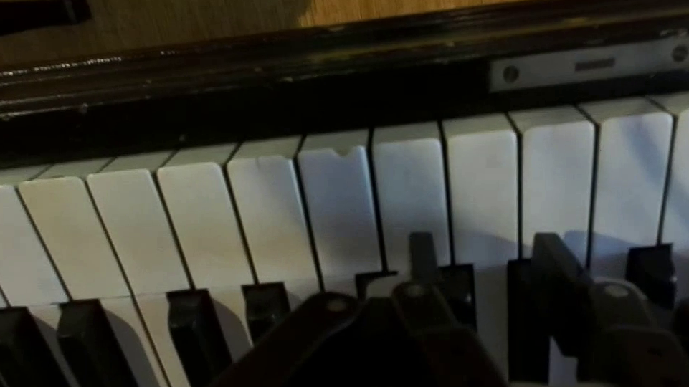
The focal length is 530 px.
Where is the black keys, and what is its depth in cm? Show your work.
Location: (197, 337)
Edges: (175, 346), (221, 330)
Apparent size = √((221 - 175)² + (346 - 330)²) = 49 px
True size ≈ 1.7 cm
Distance from the camera = focal length · true size / apparent size = 530 · 1.7 / 49 = 18.4 cm
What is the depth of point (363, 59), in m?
0.18
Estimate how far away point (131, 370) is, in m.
0.21
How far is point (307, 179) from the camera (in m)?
0.17
